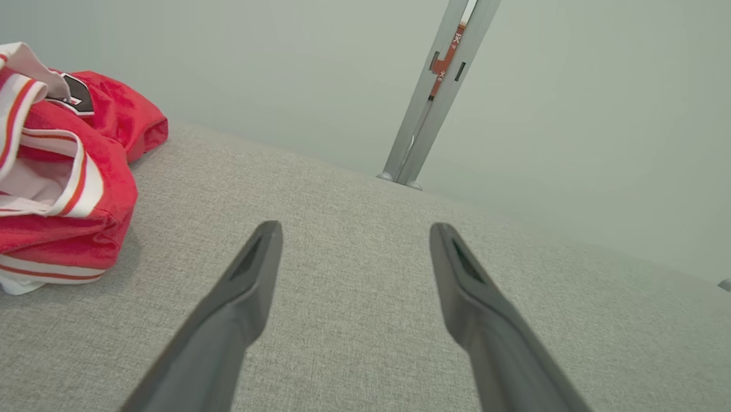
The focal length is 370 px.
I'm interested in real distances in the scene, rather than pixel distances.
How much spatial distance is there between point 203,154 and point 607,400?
0.41 m

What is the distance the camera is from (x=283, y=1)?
623 millimetres

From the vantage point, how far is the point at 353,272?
291mm

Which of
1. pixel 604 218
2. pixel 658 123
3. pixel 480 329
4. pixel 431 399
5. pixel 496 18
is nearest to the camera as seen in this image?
pixel 480 329

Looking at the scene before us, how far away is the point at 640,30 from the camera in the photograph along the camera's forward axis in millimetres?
663

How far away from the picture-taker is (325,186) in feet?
1.32

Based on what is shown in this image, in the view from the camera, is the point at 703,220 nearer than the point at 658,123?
No

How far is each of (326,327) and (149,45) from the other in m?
0.67

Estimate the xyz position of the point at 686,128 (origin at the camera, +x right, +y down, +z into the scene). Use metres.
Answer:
(0.648, -0.156, 0.760)

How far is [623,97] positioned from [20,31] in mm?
1152

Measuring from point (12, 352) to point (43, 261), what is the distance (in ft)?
0.16

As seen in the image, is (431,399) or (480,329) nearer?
(480,329)

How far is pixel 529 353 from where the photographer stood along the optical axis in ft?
0.22

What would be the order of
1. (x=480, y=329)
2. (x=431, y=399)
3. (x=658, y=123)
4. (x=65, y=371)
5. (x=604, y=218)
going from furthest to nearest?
(x=604, y=218), (x=658, y=123), (x=431, y=399), (x=65, y=371), (x=480, y=329)

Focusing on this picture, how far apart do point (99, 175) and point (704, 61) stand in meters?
0.96

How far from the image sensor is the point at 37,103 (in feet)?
0.72

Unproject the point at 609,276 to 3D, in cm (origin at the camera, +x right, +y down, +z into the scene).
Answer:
(29.0, 8.4, 44.6)

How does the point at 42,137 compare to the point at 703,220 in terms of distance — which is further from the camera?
the point at 703,220

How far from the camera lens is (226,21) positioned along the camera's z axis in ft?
2.08

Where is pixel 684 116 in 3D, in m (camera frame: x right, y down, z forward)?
(0.634, -0.178, 0.747)

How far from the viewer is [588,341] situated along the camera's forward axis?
31.7 cm

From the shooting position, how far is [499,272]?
0.36m

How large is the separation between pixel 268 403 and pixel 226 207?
17.2 centimetres
